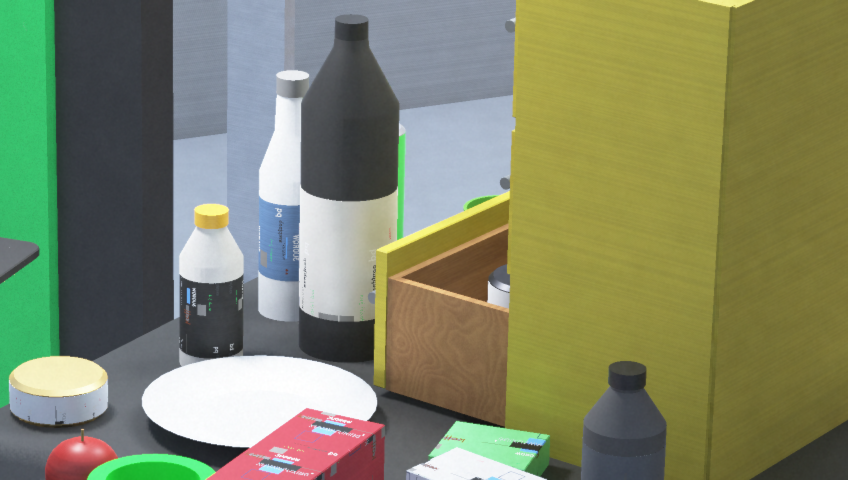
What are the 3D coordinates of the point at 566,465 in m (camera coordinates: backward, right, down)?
(-2.884, 0.121, 0.191)

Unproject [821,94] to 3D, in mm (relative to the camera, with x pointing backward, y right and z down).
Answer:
(-2815, 328, -120)

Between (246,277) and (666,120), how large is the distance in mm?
3184

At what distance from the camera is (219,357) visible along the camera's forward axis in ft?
10.009

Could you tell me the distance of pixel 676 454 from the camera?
281.7cm

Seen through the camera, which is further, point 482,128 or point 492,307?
point 482,128

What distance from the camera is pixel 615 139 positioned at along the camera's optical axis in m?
2.768

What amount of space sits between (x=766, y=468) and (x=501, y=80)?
406.0 centimetres

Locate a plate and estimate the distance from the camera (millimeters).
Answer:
(251, 397), 2996 millimeters

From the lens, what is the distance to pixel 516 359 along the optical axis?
9.492 feet

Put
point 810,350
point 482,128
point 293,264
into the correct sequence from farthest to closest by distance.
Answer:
point 482,128, point 293,264, point 810,350

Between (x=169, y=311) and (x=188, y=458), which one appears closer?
(x=188, y=458)

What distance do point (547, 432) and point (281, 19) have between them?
2.852 m

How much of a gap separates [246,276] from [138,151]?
5.691 ft

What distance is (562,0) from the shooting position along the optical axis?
276.3 centimetres

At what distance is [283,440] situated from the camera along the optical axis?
272.9cm

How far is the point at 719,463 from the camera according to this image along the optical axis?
110.88 inches

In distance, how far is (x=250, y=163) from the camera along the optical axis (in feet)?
19.021
